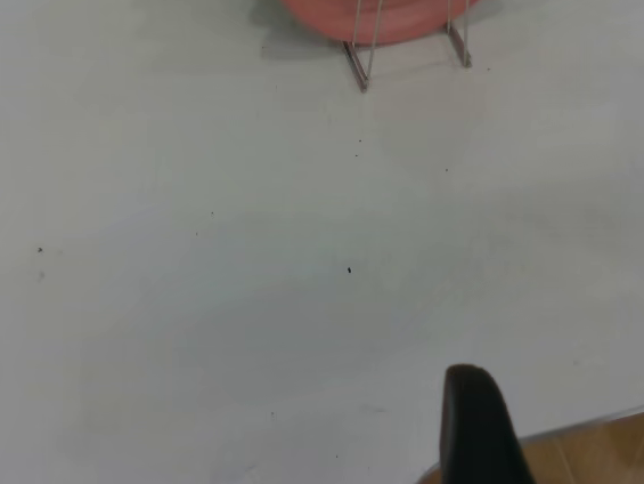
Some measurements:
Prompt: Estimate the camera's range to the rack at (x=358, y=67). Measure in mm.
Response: 549 mm

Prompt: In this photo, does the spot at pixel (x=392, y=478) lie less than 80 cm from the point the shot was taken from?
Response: yes

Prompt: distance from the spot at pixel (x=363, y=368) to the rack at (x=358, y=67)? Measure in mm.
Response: 245 mm

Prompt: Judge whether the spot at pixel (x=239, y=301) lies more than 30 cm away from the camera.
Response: yes

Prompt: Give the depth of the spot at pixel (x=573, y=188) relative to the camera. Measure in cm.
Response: 48.6 cm

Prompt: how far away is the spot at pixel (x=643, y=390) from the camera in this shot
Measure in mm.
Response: 416 mm

